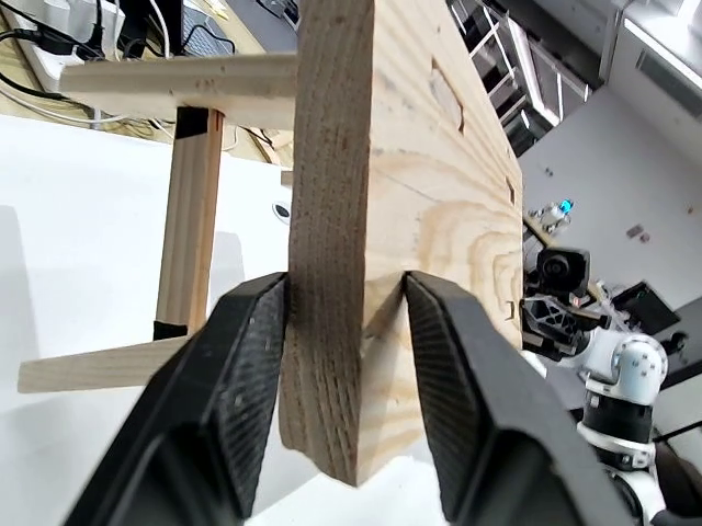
I need to know: is point (192,183) over 0.4 meters from the camera?
A: No B: Yes

A

From the camera's point of view, is point (97,361) or point (363,380) farther away?
A: point (363,380) B: point (97,361)

B

Does point (437,192) fall at a range of less than 0.06 meters from the camera?
A: Yes B: No

B

What is the direct line distance between point (437,192) and point (308,203)?
A: 0.017 meters B: 0.030 meters C: 0.053 meters D: 0.009 meters

C

Estimate how far from the lens point (416,71) is.
A: 0.109 meters B: 0.067 meters C: 0.041 meters

A

what depth is point (308,203) at
A: 0.048 meters B: 0.096 meters C: 0.193 meters

B

Please determine how far apart point (335,292) and point (416,71) are.
A: 0.077 meters B: 0.151 meters

A

